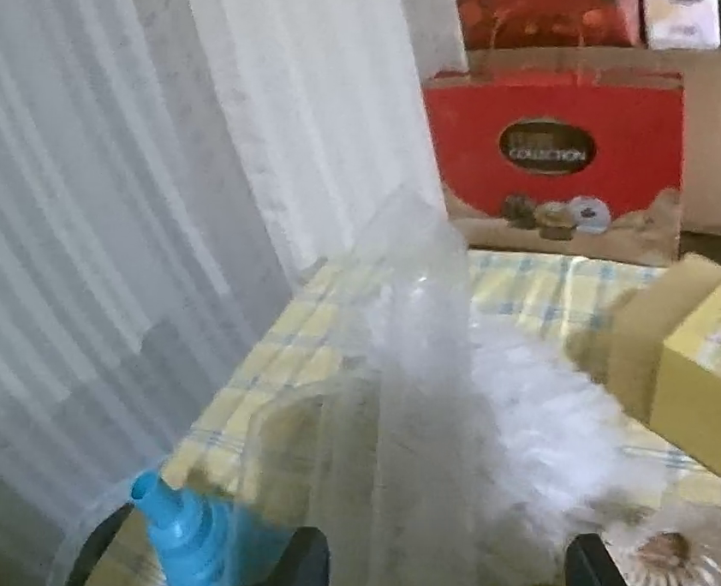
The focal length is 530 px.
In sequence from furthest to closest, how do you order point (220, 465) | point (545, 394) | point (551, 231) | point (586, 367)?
1. point (551, 231)
2. point (220, 465)
3. point (586, 367)
4. point (545, 394)

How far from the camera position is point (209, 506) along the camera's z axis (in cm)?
22.7

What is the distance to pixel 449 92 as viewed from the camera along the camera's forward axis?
1.977 feet

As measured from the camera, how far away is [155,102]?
377 mm

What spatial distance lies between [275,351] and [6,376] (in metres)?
0.28

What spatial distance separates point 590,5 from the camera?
0.52 metres

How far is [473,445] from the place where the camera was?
0.591 feet

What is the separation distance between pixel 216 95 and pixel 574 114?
1.252ft

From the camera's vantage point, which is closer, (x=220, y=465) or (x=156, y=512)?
(x=156, y=512)

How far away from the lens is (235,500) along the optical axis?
0.27 meters

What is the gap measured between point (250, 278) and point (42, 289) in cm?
19.3

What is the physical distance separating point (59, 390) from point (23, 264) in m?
0.13

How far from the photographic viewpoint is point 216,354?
0.53 m

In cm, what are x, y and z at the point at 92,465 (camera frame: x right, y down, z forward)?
(-29.1, 16.4, 48.6)

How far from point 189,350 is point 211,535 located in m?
0.33

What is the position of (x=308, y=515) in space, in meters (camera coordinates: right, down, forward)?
(-0.028, 0.109, 0.246)

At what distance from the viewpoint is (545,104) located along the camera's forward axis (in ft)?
1.80

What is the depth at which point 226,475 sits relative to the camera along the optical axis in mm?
286

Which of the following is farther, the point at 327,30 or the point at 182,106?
the point at 327,30

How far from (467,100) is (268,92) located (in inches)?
11.58

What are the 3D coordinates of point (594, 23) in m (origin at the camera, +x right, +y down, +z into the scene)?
(0.257, -0.338, 0.530)

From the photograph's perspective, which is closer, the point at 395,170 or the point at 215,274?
the point at 215,274

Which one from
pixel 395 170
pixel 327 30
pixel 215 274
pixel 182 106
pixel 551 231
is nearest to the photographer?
pixel 182 106
